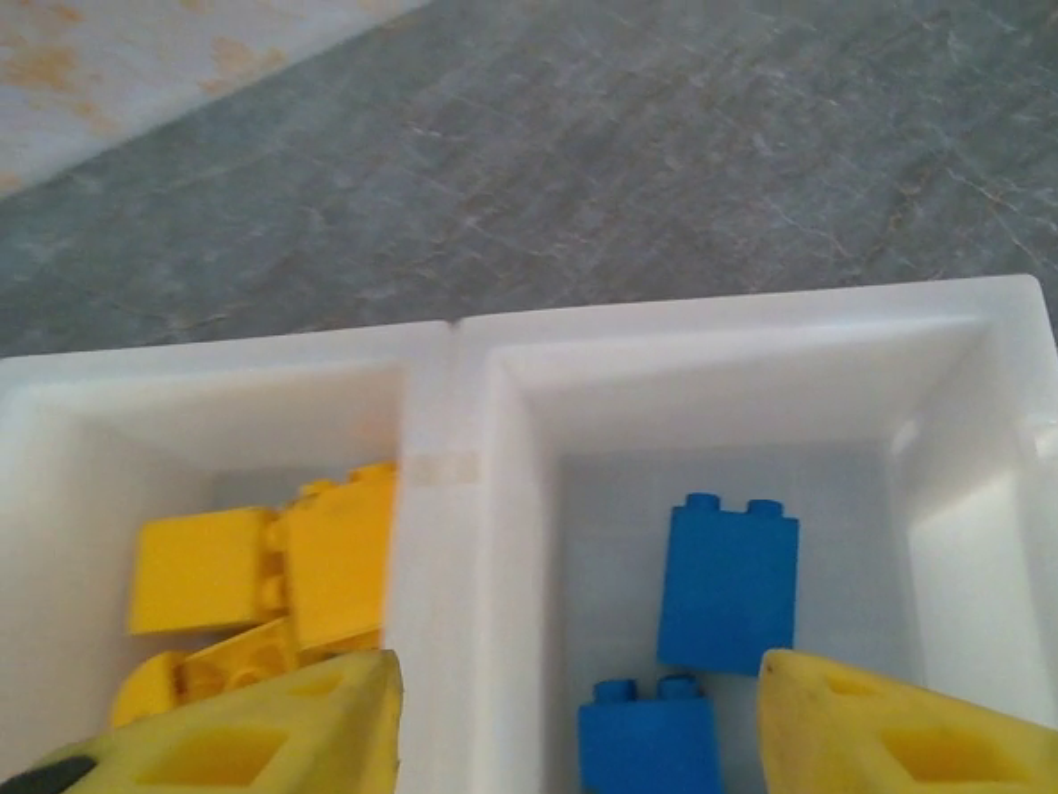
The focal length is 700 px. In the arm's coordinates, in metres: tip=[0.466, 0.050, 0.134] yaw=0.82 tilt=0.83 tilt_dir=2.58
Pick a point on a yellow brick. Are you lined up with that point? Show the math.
Yellow brick: pixel (207, 575)
Spot straight below the gripper: (649, 684)
Gap right in the picture ≈ -0.121 m
Gap up in the picture ≈ 0.028 m
Picture right, in the arm's axes = (cos(yaw), sin(yaw)) = (cos(0.82), sin(0.82)) = (0.682, 0.731)
Picture up, in the arm's axes = (-sin(yaw), cos(yaw)) = (-0.731, 0.682)
Move = gap right × picture right + gap up × picture up = -0.121 × (0.682, 0.731) + 0.028 × (-0.731, 0.682) = (-0.103, -0.069) m
New position = tip + move = (0.466, 0.050) + (-0.103, -0.069) = (0.363, -0.019) m
Length of the move = √((-0.103)² + (-0.069)²) = 0.124 m
Lined up (within 0.02 m)? 0.124 ≥ 0.02, so no
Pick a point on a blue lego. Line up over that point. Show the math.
Blue lego: pixel (732, 561)
Spot straight below the gripper: (649, 684)
Gap right in the picture ≈ 0.022 m
Gap up in the picture ≈ 0.029 m
Picture right, in the arm's axes = (cos(yaw), sin(yaw)) = (cos(0.82), sin(0.82)) = (0.682, 0.731)
Picture up, in the arm's axes = (-sin(yaw), cos(yaw)) = (-0.731, 0.682)
Move = gap right × picture right + gap up × picture up = 0.022 × (0.682, 0.731) + 0.029 × (-0.731, 0.682) = (-0.006, 0.036) m
New position = tip + move = (0.466, 0.050) + (-0.006, 0.036) = (0.460, 0.086) m
Length of the move = √((-0.006)² + 0.036²) = 0.036 m
Already lined up (within 0.02 m)? 0.036 ≥ 0.02, so no
